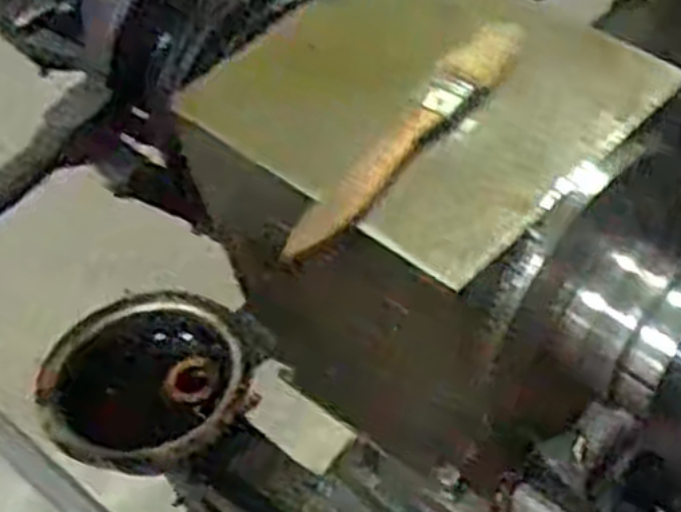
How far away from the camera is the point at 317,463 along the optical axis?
69.4 cm

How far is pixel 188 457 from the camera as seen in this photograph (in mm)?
667

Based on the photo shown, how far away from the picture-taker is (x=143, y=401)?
27.30 inches

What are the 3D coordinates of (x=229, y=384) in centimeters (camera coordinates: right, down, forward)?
(-6.9, 8.3, 67.4)

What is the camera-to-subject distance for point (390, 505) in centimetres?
63.7

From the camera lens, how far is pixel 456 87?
0.44 m

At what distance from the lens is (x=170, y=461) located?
66.0 centimetres

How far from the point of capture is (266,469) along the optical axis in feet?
2.25

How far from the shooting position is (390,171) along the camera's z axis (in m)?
0.42

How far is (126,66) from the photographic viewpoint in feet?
1.94
